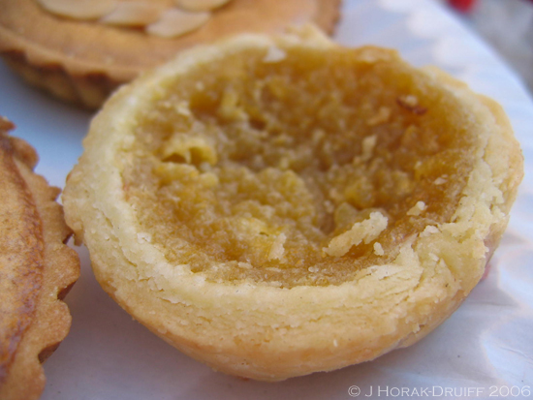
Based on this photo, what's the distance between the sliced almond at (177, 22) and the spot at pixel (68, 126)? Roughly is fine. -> 4 centimeters
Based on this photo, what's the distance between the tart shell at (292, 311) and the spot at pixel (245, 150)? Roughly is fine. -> 4 centimeters
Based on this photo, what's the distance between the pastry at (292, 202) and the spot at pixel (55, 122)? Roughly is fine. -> 7 centimeters
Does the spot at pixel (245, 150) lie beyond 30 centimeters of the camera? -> no
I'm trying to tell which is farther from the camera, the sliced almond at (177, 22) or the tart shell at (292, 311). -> the sliced almond
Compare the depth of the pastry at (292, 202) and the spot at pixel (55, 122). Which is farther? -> the spot at pixel (55, 122)
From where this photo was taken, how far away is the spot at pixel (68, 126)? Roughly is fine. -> 17 centimeters
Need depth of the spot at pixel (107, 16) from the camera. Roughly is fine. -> 17 centimeters
